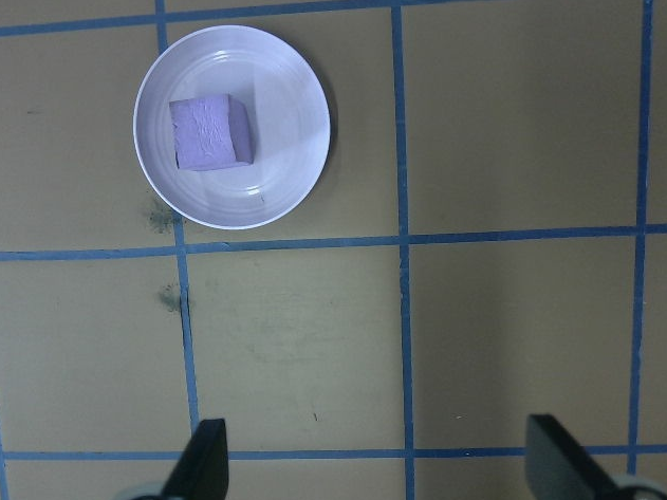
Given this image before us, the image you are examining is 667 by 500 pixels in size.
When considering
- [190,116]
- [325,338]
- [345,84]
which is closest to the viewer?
[190,116]

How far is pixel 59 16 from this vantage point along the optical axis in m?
0.511

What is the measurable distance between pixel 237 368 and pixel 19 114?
362mm

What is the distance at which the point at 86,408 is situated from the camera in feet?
1.853

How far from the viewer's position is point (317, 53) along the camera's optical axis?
498mm

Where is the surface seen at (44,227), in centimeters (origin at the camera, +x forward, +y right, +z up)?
(54.1, -31.8, 2.5)

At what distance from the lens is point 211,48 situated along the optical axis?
49.3 centimetres

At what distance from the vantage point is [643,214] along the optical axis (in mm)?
495

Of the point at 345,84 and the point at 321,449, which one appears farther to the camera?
the point at 321,449

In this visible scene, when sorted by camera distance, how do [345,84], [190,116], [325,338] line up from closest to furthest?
[190,116], [345,84], [325,338]

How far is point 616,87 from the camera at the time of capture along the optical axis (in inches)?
18.97

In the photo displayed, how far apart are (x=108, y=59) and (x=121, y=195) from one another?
142 millimetres

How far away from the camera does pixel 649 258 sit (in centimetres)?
50.0

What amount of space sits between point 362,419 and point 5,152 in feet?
1.600

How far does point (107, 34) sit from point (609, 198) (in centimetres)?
54.6

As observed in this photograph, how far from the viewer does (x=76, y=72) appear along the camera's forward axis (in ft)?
1.696

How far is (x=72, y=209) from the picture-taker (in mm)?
536

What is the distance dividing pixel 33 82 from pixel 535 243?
558mm

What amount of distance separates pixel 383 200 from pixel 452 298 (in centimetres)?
12.8

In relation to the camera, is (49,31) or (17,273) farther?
(17,273)

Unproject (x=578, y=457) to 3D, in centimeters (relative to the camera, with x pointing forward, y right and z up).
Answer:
(11.9, 6.0, -5.1)

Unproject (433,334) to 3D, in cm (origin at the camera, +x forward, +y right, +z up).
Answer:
(52.6, 10.8, -9.1)

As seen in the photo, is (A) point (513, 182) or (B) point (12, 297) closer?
(A) point (513, 182)
